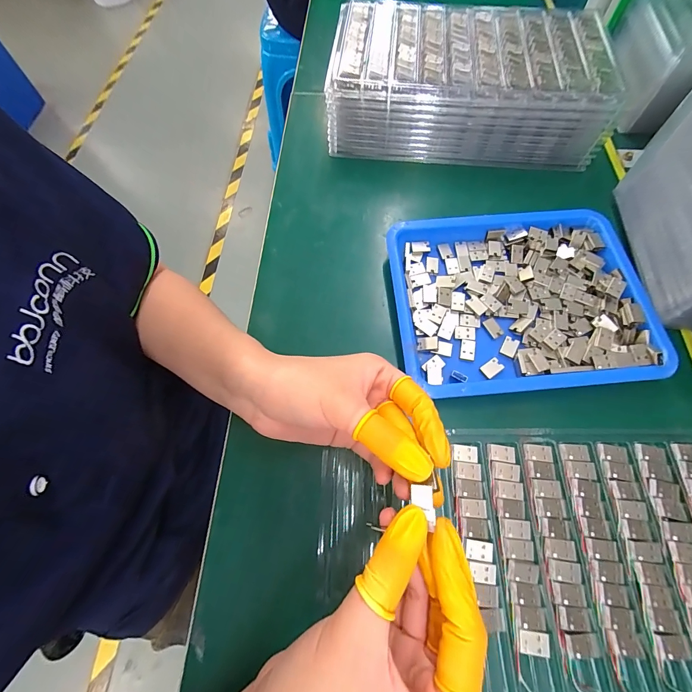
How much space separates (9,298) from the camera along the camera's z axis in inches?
7.60

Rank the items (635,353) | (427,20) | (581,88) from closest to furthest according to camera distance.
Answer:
(635,353) → (581,88) → (427,20)

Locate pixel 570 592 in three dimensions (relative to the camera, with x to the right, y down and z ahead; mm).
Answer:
(146, 159, 222)

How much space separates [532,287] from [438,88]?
214 mm

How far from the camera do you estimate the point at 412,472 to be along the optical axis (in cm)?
17.0

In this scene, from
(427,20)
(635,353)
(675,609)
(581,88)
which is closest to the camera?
(675,609)

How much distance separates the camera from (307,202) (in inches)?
14.62

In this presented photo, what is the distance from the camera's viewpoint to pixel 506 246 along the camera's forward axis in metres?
0.325

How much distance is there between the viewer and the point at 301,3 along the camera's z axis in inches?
33.15

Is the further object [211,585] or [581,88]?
[581,88]

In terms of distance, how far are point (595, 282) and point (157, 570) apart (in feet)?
1.619

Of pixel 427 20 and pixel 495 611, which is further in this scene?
pixel 427 20

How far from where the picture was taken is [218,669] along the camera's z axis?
22.5 centimetres

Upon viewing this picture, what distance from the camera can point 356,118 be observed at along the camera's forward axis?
359mm

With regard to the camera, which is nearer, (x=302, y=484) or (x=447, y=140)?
(x=302, y=484)

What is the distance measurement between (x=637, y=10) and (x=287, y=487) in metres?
0.679

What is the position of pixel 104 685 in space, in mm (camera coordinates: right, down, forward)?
(-536, 756, 832)

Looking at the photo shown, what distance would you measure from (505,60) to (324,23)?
376 mm

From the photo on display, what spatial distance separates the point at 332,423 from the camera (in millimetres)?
193

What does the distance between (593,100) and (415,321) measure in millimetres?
277

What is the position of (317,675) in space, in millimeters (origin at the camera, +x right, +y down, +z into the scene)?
(-11, 131, 144)

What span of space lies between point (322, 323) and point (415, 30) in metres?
0.337

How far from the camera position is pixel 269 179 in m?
1.513
